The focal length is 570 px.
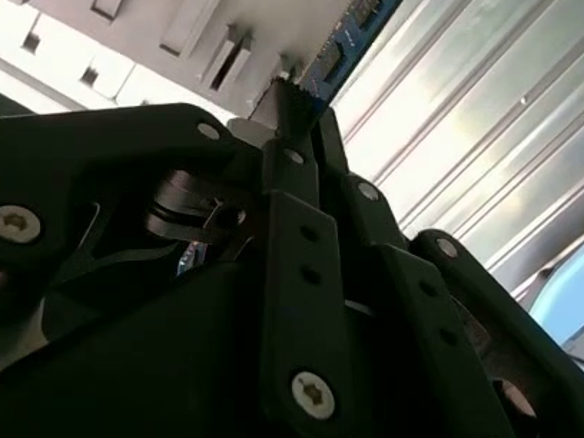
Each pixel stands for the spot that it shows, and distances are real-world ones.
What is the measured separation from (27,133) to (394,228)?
0.254ft

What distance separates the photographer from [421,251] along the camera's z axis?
12.8 cm

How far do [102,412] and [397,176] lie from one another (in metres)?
0.35

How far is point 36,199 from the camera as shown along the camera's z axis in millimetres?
78

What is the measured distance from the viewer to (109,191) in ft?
0.32

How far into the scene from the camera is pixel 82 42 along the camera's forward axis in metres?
0.33

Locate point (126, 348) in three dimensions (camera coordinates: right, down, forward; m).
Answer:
(-0.020, 0.016, 0.070)

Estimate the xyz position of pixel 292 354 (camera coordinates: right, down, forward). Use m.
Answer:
(0.000, 0.017, 0.074)

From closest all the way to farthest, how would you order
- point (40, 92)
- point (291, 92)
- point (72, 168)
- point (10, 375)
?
1. point (10, 375)
2. point (72, 168)
3. point (291, 92)
4. point (40, 92)

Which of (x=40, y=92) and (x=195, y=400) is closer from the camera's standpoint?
(x=195, y=400)

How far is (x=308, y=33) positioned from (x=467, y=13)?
0.09 metres

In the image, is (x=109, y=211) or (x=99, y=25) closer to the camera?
(x=109, y=211)

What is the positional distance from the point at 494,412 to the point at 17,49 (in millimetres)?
342

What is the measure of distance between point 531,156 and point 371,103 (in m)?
0.12

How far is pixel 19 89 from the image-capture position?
0.34 meters

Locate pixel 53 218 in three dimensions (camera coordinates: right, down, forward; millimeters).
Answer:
(-33, 0, 77)

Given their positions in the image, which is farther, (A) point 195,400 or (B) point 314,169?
(B) point 314,169

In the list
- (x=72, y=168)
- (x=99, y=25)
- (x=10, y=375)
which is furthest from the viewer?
(x=99, y=25)

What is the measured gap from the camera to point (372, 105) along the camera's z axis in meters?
0.36

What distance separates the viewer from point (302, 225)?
0.10 m

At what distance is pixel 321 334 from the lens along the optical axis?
3.14 inches

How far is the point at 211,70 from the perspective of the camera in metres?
0.31
